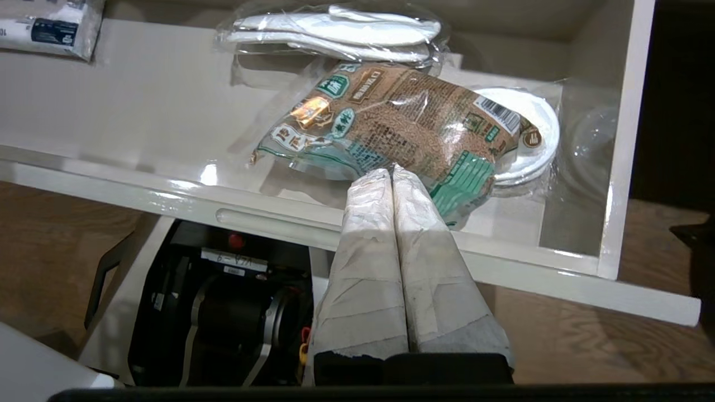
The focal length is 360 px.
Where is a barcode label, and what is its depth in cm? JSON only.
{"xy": [505, 115], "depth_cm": 34.9}
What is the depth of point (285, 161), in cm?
37.8
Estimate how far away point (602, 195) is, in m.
0.287
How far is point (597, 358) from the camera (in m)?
0.767
